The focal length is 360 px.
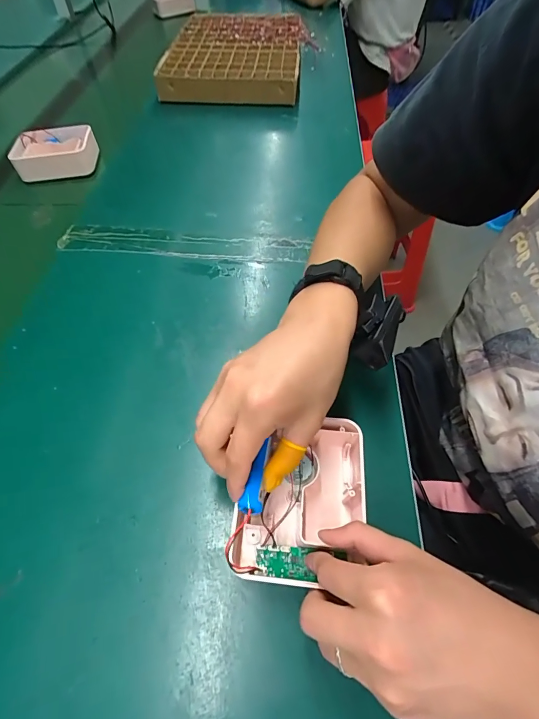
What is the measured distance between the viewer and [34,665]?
0.786 feet

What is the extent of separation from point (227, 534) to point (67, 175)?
0.634 meters

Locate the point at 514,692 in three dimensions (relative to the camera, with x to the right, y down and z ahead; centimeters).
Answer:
(12.5, 17.1, 18.1)

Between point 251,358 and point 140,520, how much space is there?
175 mm

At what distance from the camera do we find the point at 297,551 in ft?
0.894

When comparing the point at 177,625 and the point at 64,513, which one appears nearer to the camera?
the point at 177,625

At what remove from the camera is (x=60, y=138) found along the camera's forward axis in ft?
2.002

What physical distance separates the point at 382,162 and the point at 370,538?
0.962 ft

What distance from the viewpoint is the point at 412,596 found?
0.192 m

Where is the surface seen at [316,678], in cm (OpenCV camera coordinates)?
(3.3, 22.6, 24.6)

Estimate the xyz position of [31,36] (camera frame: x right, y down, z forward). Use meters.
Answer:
(-0.830, -1.117, 1.255)

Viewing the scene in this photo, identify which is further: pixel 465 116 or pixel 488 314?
pixel 488 314

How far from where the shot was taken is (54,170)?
59.5 centimetres

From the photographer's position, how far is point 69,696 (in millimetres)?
232

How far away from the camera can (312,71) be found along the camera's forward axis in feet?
2.647

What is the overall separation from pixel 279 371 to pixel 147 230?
389mm

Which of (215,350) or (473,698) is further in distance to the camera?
(215,350)

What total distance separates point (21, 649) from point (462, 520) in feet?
1.368

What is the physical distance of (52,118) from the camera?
1.081 meters

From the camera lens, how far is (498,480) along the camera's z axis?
0.965 ft

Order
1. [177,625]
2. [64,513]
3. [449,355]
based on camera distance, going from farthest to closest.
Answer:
1. [449,355]
2. [64,513]
3. [177,625]

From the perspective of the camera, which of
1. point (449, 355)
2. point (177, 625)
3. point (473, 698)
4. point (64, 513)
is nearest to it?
point (473, 698)

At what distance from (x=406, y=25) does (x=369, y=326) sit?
1486mm
